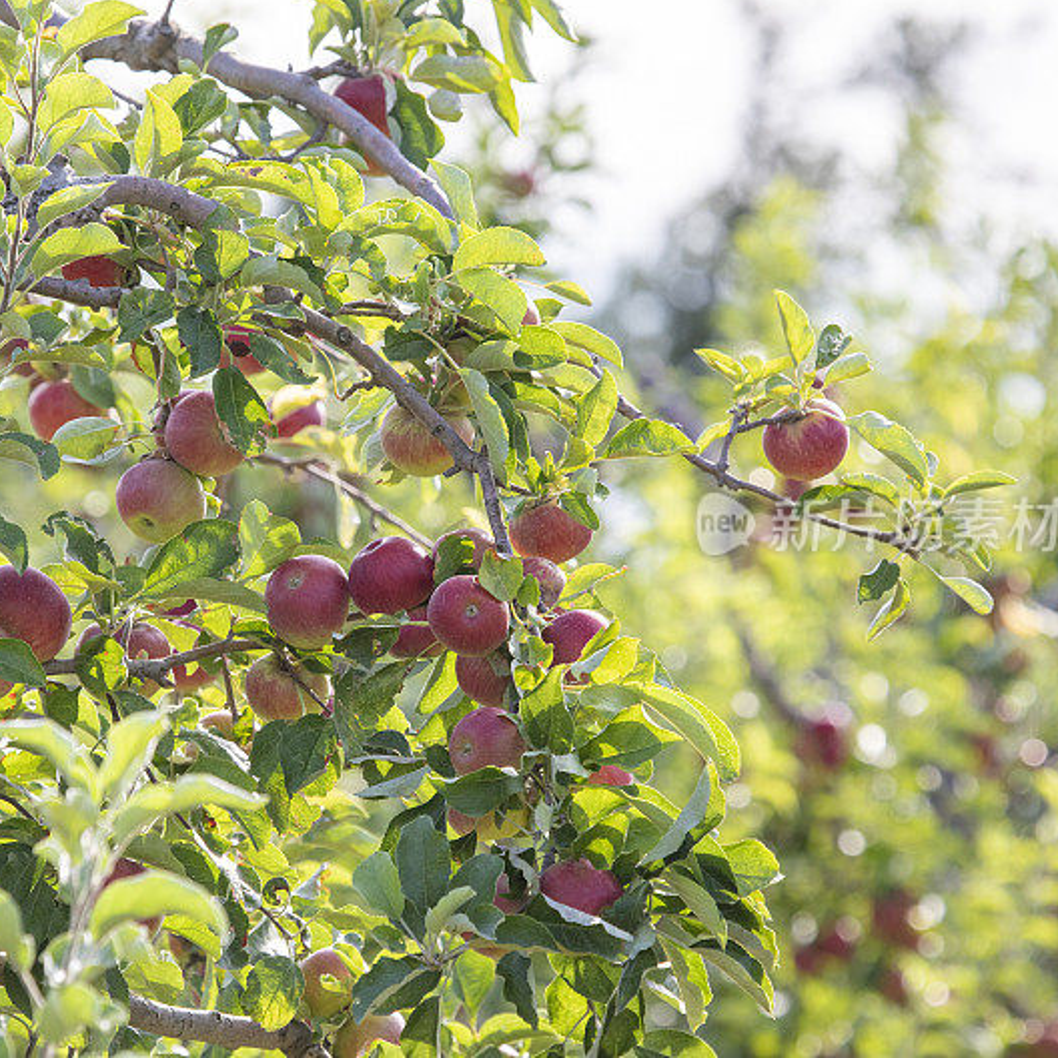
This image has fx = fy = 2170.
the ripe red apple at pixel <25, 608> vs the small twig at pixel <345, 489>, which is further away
The small twig
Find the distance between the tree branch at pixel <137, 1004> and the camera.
1.53 metres
